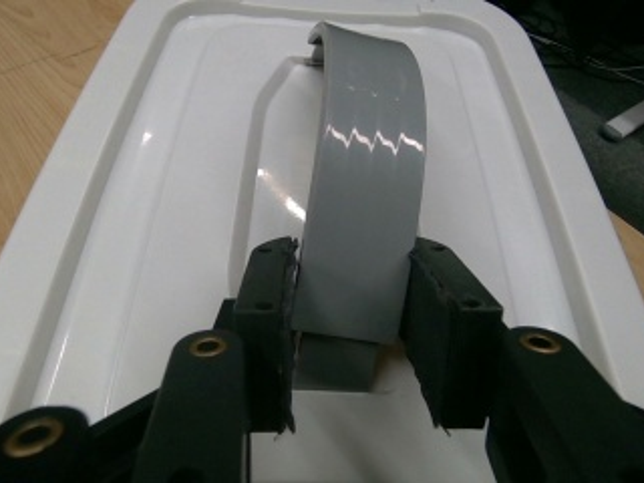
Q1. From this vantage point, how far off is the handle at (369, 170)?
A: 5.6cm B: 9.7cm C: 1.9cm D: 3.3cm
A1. B

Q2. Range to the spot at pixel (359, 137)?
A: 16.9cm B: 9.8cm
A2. B

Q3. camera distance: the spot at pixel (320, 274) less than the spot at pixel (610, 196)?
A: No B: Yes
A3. B

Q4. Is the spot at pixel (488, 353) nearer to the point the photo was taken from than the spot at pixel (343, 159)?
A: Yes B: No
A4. A

